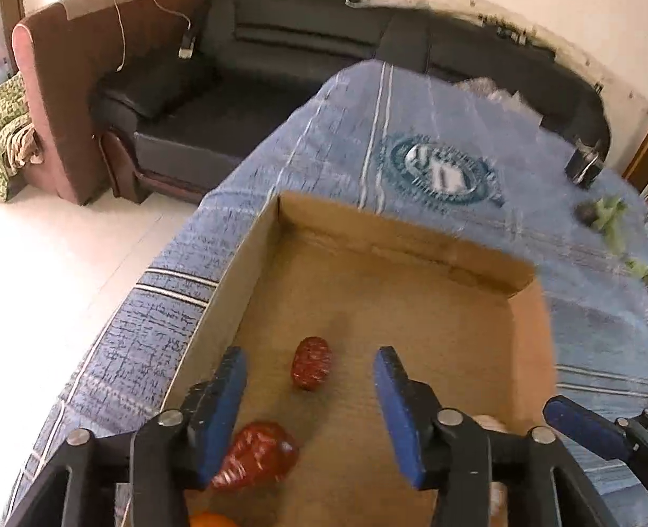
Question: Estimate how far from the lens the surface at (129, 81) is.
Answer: 0.923m

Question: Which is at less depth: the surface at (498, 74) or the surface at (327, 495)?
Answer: the surface at (327, 495)

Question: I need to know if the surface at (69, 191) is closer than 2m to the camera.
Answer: yes

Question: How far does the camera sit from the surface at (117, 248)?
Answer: 1.097m

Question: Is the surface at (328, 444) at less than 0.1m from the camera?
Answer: no

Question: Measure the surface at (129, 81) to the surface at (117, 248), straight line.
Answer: 0.656m

